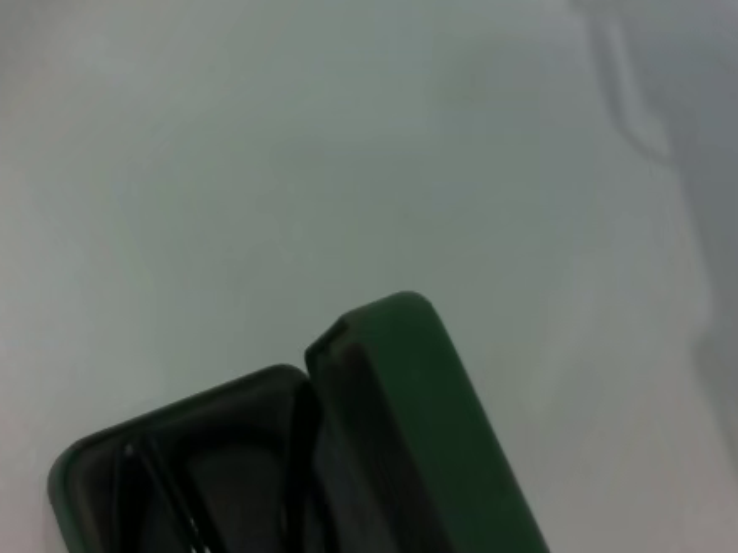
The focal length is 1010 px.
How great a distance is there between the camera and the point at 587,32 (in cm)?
35.6

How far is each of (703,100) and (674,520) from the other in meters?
0.153

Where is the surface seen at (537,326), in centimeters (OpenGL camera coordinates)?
(5.1, -1.5, -31.0)

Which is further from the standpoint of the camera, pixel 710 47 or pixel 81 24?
pixel 710 47

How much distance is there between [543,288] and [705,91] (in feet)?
0.376

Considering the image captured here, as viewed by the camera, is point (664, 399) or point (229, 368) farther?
point (664, 399)

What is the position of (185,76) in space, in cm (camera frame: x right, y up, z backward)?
(-4.9, 5.4, -27.3)

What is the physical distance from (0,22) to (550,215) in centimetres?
17.2

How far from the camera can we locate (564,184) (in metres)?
0.332

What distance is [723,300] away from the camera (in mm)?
351

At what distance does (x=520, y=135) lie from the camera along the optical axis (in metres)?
0.329

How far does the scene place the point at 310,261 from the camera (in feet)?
0.901

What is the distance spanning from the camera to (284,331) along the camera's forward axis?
10.33 inches

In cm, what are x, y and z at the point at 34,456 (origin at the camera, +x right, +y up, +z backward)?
(-7.4, -4.0, -22.5)

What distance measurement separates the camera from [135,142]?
0.848 ft

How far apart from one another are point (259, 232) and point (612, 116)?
14.6 centimetres

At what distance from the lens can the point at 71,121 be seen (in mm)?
251

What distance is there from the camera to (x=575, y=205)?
33.2 centimetres

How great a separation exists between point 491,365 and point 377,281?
43 millimetres

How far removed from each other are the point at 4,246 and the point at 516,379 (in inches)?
5.87

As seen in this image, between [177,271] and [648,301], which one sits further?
[648,301]
